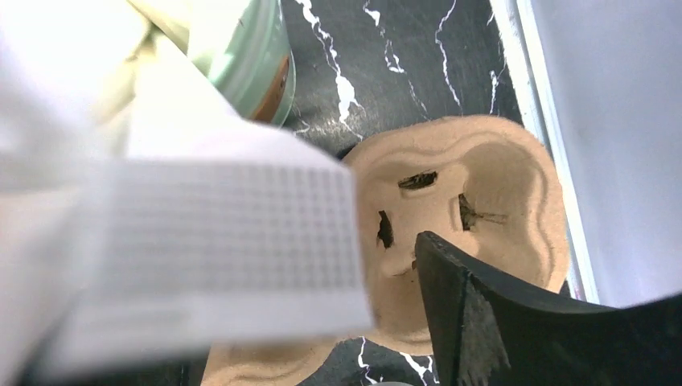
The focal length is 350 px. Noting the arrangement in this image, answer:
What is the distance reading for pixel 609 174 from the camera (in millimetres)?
249

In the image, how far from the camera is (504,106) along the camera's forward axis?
23.5 cm

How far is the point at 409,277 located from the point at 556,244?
0.074 meters

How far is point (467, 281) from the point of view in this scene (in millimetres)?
92

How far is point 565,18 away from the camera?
0.783 feet

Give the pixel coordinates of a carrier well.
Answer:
(474, 193)

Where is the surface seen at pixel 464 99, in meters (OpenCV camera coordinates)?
(0.082, -0.065, 0.231)

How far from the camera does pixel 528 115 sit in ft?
0.801

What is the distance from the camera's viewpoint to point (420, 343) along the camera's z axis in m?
0.162

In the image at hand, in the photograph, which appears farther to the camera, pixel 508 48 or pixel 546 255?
pixel 508 48

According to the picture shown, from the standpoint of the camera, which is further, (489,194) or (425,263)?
(489,194)

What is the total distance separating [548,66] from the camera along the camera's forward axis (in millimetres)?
255

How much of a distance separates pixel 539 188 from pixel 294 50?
0.160 m

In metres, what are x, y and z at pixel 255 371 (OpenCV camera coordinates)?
(-0.040, 0.080, 0.159)

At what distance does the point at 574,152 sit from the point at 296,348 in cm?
24.4

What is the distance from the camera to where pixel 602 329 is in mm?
47

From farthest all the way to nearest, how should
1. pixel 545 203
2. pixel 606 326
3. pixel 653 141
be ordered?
1. pixel 653 141
2. pixel 545 203
3. pixel 606 326

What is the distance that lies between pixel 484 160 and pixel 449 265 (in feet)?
0.271
